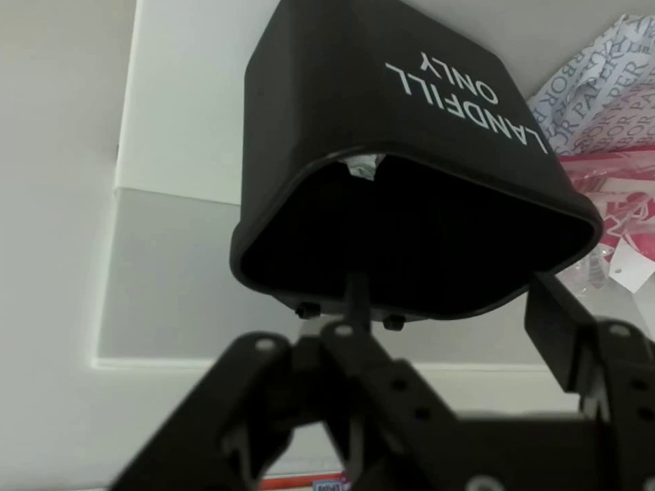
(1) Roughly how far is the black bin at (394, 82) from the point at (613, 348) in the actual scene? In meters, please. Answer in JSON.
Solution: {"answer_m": 0.156}
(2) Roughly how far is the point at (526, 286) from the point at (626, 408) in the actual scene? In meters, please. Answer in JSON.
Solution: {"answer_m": 0.235}
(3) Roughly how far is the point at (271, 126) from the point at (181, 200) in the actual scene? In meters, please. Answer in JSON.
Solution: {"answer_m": 0.219}
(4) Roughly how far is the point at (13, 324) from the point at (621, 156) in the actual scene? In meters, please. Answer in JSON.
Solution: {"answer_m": 0.460}
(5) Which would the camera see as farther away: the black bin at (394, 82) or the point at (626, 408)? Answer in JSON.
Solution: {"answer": "black bin at (394, 82)"}
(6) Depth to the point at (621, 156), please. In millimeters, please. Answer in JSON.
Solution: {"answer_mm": 387}
